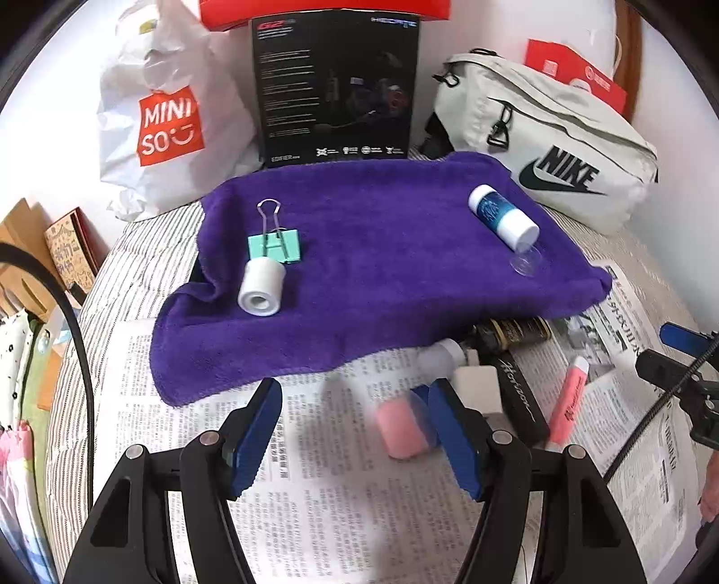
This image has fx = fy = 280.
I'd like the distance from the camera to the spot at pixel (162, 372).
5.5 inches

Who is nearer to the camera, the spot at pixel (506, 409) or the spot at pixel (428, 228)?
the spot at pixel (506, 409)

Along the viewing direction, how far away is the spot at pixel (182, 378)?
5.6 inches

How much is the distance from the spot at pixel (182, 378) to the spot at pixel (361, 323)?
4.6 inches

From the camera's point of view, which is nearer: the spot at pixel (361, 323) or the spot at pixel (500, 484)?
the spot at pixel (500, 484)

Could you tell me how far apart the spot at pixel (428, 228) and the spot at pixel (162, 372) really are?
9.8 inches

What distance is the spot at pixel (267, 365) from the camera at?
6.2 inches

